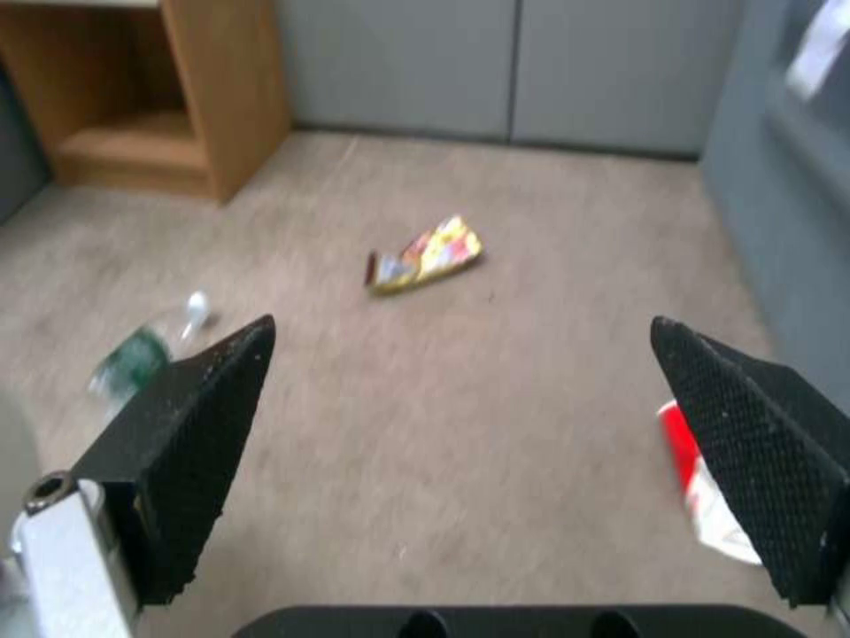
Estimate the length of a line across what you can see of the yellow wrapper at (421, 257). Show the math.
True size: about 21.7 cm
Edge pixels: (365, 283), (475, 234)
Size in pixels = sqrt((475 - 365)^2 + (283 - 234)^2) = 120 px
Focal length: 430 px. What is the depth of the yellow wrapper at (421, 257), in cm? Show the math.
Depth = focal length * true size / size in pixels = 430 * 21.7 / 120 = 77.8 cm
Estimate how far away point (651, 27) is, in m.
0.897
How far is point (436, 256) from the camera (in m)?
0.759
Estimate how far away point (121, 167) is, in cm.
96.6
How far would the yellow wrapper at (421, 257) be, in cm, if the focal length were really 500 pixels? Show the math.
Depth = focal length * true size / size in pixels = 500 * 21.7 / 120 = 90.4 cm
